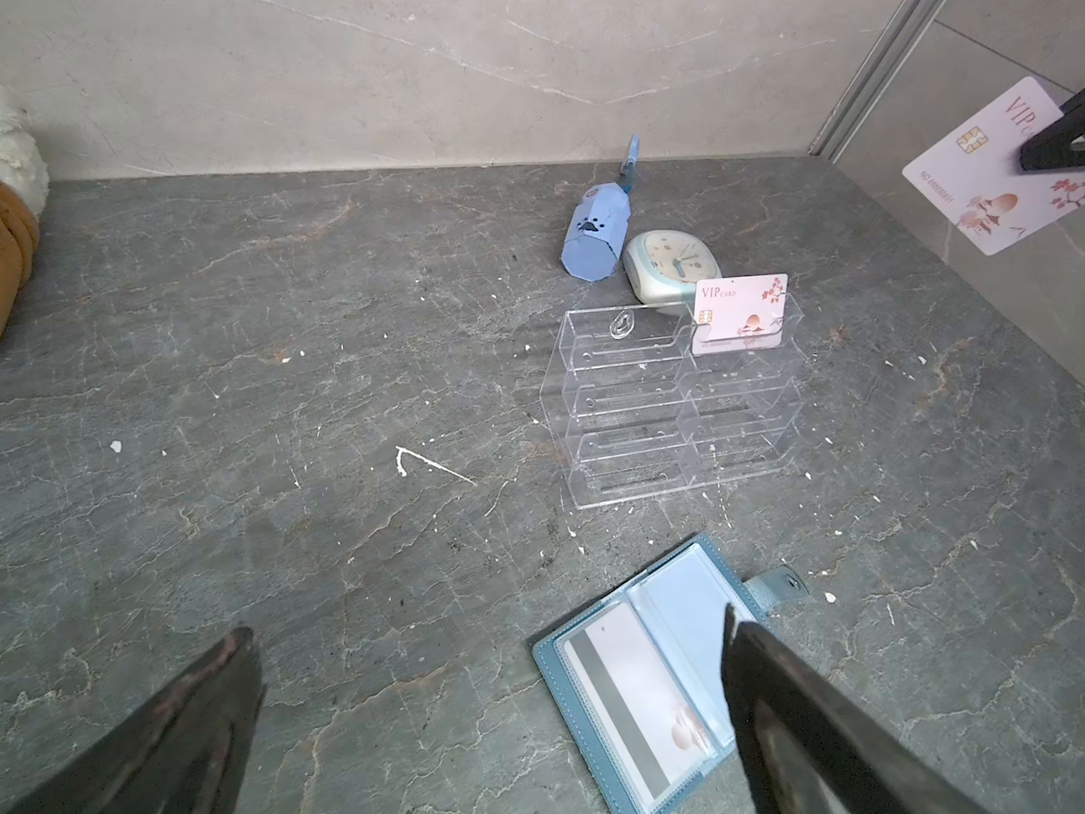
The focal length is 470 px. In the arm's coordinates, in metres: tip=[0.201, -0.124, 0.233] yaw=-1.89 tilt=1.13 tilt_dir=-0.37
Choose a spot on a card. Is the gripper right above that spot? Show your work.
Card: at (1000, 203)
Where the gripper would land: (449, 743)
Error right in the picture ≈ 0.281 m
Error up in the picture ≈ 0.213 m
Picture right, in the arm's axes = (cos(yaw), sin(yaw)) = (cos(-1.89), sin(-1.89)) = (-0.314, -0.949)
Picture up, in the arm's axes = (-sin(yaw), cos(yaw)) = (0.949, -0.314)
Move = error right * picture right + error up * picture up = 0.281 * (-0.314, -0.949) + 0.213 * (0.949, -0.314) = (0.114, -0.334) m
New position = tip + move = (0.201, -0.124) + (0.114, -0.334) = (0.315, -0.458) m
Length of the move = sqrt(0.114^2 + (-0.334)^2) = 0.353 m
Lined up (within 0.02 m)? 0.353 >= 0.02, so no
